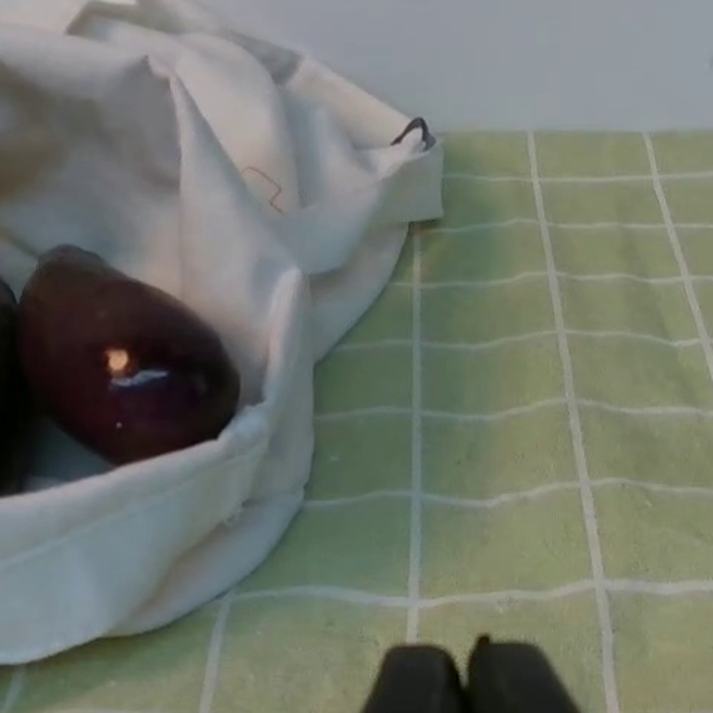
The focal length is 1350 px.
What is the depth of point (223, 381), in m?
0.341
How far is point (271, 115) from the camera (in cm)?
48.7
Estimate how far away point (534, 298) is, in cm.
48.2
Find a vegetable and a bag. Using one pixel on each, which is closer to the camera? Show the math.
Vegetable: at (123, 356), depth ≈ 32.3 cm
Bag: at (135, 135), depth ≈ 40.6 cm
Comparison: 32.3 < 40.6
Closer: vegetable
